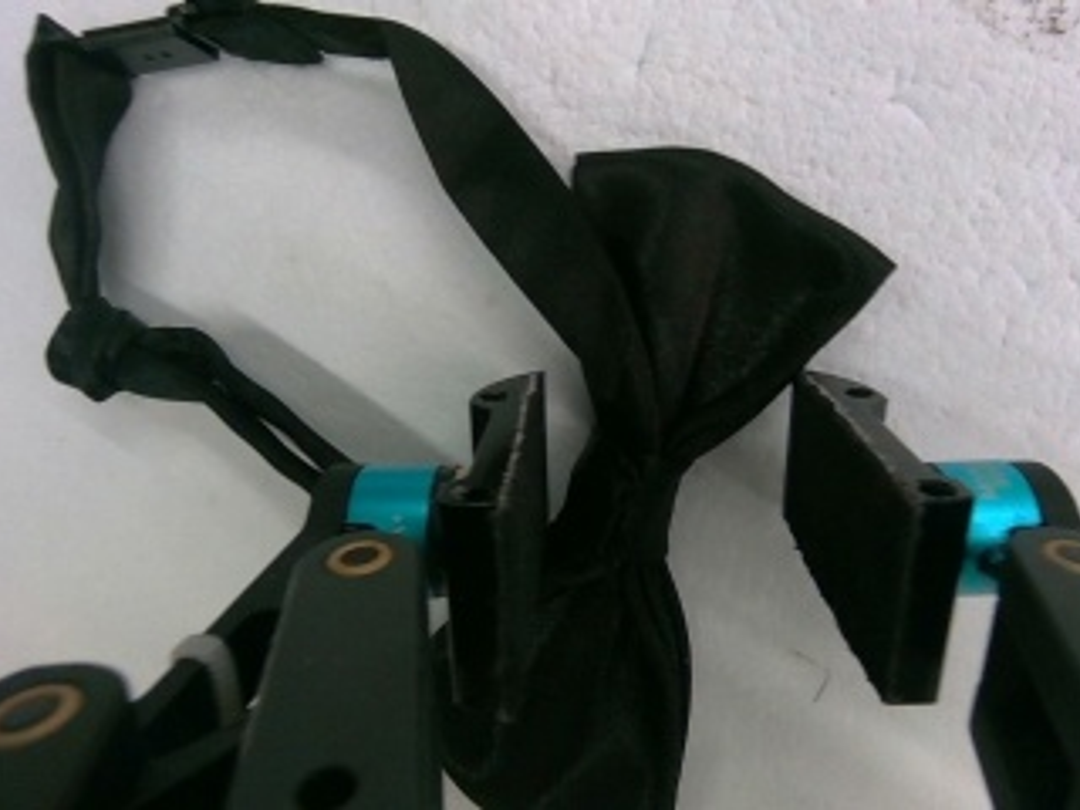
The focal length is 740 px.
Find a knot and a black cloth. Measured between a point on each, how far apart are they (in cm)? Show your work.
Knot: pixel (99, 329), depth ≈ 11.2 cm
Black cloth: pixel (690, 278), depth ≈ 9.7 cm
Difference in the image plane ≈ 8.9 cm
Depth difference = 11.2 - 9.7 = 1.5 cm
Straight-line distance = √(difference in the image plane² + depth difference²) = √(8.9² + 1.5²) = 9.0 cm
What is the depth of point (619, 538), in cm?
9.3
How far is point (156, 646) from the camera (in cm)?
12.9
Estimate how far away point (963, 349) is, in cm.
10.7
